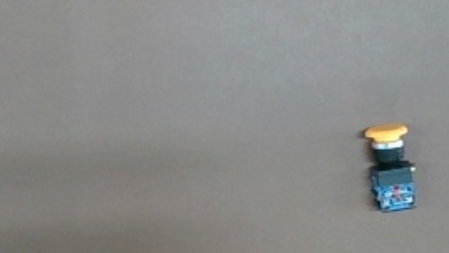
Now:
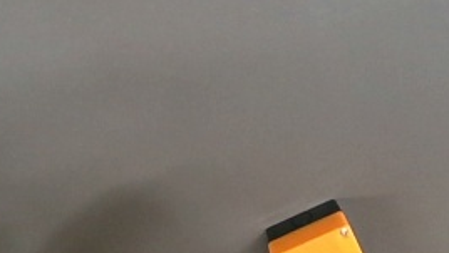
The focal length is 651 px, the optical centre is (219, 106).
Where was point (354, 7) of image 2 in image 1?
[115, 185]
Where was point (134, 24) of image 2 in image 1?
out of view
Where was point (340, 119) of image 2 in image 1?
out of view
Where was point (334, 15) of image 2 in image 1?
[96, 187]
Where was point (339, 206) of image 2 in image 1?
out of view
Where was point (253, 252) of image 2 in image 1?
out of view
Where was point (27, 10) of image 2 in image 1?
out of view
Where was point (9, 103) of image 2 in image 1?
out of view
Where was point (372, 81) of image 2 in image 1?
out of view
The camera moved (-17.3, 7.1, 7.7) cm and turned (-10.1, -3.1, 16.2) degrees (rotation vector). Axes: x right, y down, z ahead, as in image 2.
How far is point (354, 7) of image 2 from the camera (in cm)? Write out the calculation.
In image 1: (115, 185)
Lens distortion: small
Corrected for the turn = (115, 185) rotated by (10.1, 3.1, -16.2) degrees = (161, 92)
Parallax in x = 161 − 354 = -193 px
Pixels from centre = 161 − 219 = -58 px
Depth = (focal length × move right − pixels from centre × move ahead) ÷ parallax = (651 × (-17.3) − (-58) × 7.7) ÷ (-193) = (-11262.3 − (-446.6)) ÷ (-193) = -10815.7 ÷ (-193) = 56.0 cm
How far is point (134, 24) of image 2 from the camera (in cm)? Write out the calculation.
In image 1: out of view, so can't triangulate
Depth ≈ 56.1 cm
